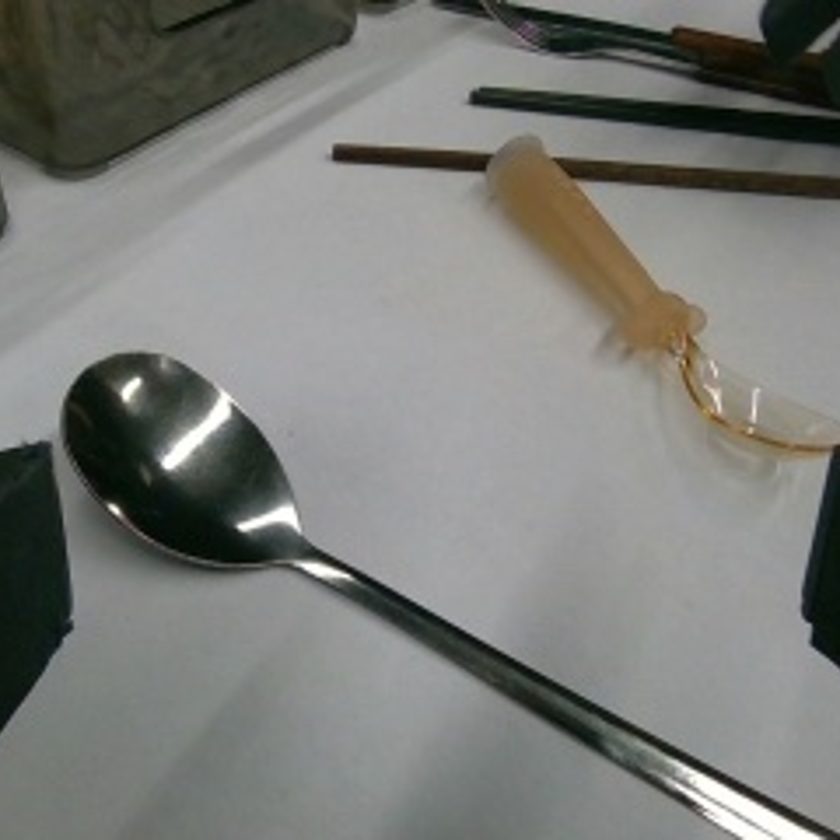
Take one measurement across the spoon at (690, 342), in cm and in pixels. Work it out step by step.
True size ≈ 12.4 cm
Edges: (491, 159), (811, 453)
Size in pixels = √((811 - 491)² + (453 - 159)²) = 435 px
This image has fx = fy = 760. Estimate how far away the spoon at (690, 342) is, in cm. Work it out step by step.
Depth = focal length · true size / size in pixels = 760 · 12.4 / 435 = 21.7 cm
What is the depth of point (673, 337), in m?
0.198
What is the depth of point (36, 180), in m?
0.216
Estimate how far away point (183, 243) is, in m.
0.207
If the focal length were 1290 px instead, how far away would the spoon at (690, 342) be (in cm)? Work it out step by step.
Depth = focal length · true size / size in pixels = 1290 · 12.4 / 435 = 36.8 cm
